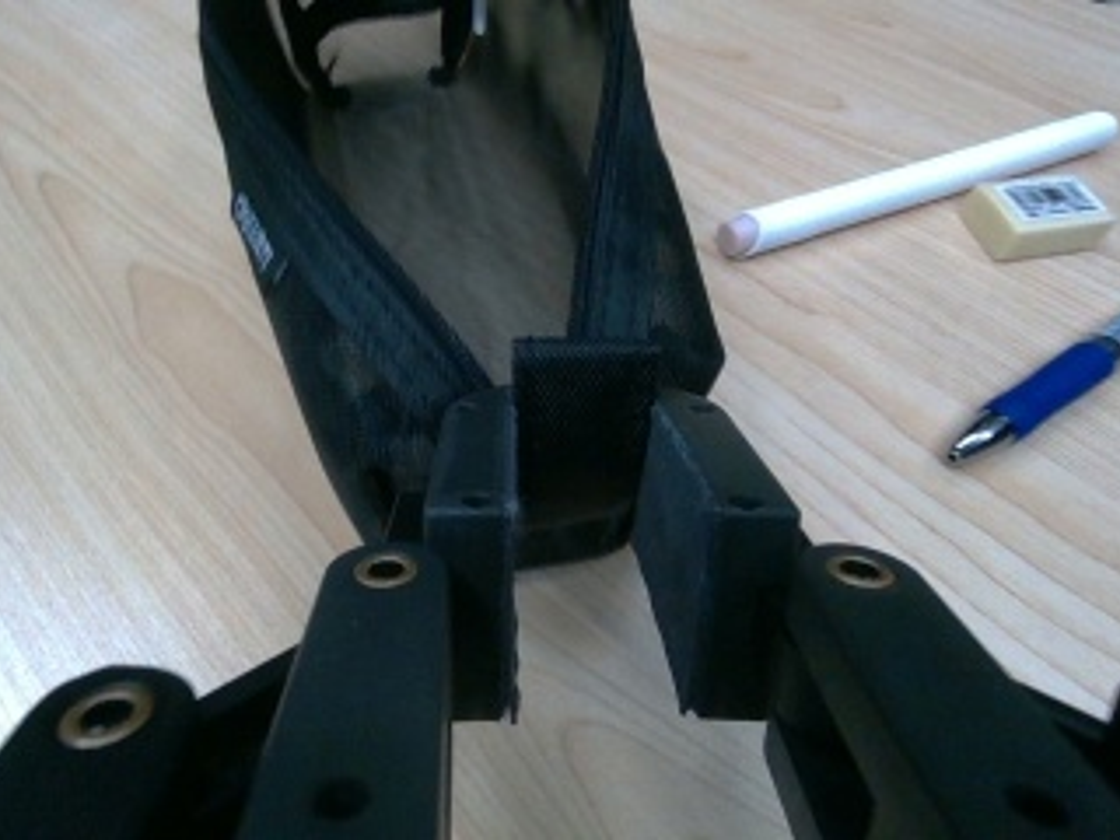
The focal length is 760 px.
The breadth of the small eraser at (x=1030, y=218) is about 0.9 in.
